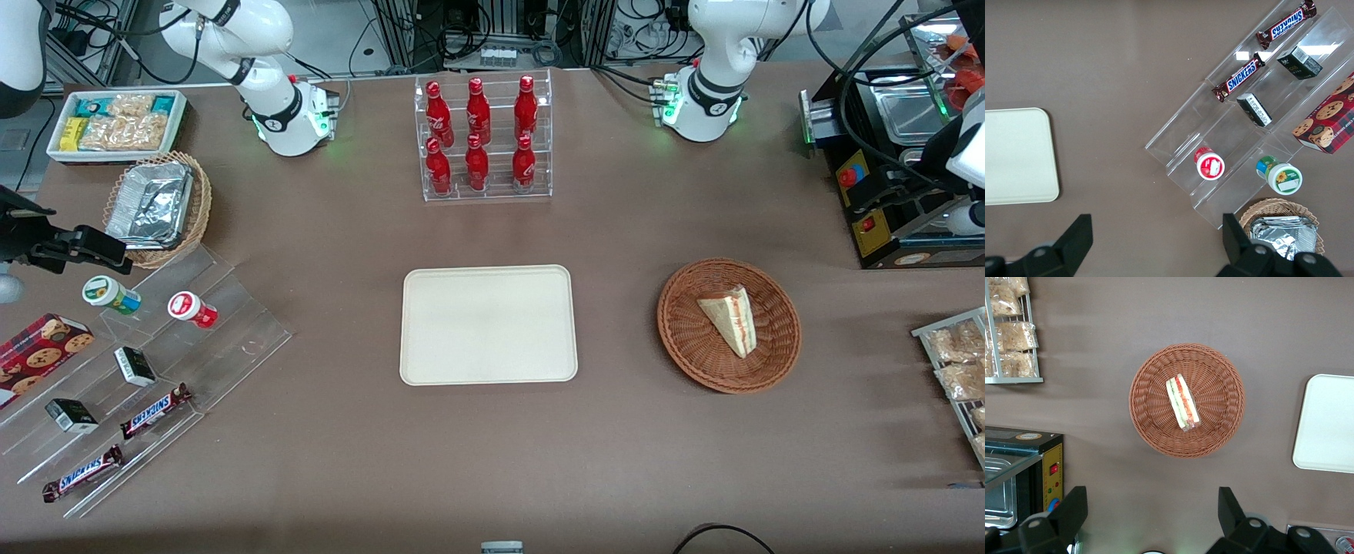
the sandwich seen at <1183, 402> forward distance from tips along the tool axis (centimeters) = 37.2
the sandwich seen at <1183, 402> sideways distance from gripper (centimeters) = right: 4.4
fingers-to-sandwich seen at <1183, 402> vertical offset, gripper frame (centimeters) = up: 2.9
